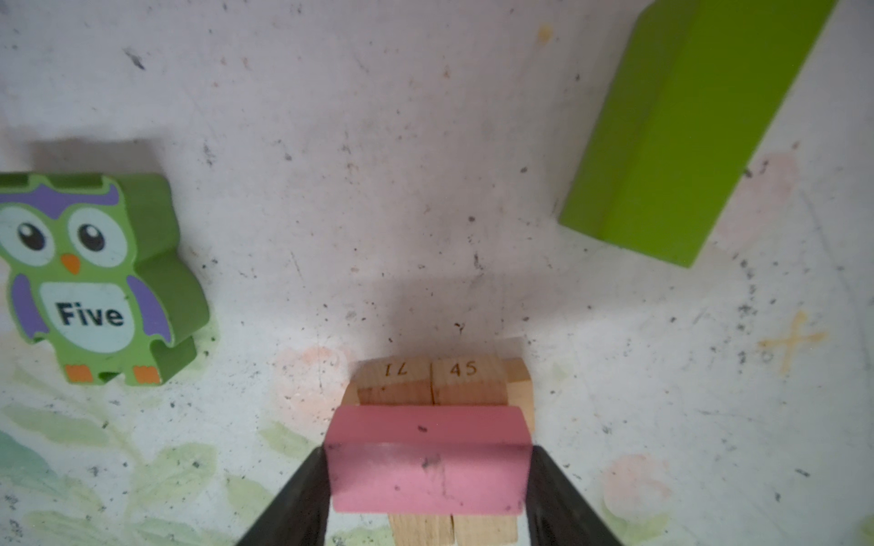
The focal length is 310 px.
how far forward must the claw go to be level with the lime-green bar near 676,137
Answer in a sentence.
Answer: Moving straight along its axis, the tool tip reaches the level of the lime-green bar near 676,137 after 20 millimetres.
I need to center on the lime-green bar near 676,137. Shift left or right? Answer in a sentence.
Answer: With respect to the fingers, the lime-green bar near 676,137 is located on the right.
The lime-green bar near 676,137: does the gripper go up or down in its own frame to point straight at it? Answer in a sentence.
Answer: In the gripper's own frame, the vertical direction toward the lime-green bar near 676,137 is up.
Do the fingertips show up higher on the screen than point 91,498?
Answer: Yes.
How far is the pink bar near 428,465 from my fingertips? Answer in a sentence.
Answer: The Euclidean distance from the gripper fingertips to the pink bar near 428,465 is 5 millimetres.
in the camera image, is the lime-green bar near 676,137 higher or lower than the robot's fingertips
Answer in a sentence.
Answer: In the camera image, the lime-green bar near 676,137 appears higher than the robot's fingertips.
